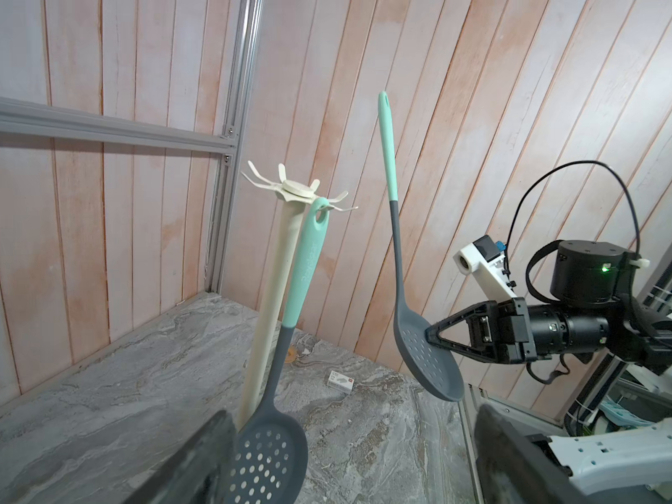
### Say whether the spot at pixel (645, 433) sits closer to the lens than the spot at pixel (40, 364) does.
yes

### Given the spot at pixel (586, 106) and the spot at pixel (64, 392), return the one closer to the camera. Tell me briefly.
That's the spot at pixel (64, 392).

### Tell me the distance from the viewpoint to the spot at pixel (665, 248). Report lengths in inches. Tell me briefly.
Estimated at 21.6 inches.

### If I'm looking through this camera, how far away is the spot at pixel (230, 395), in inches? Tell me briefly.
Approximately 20.5 inches.

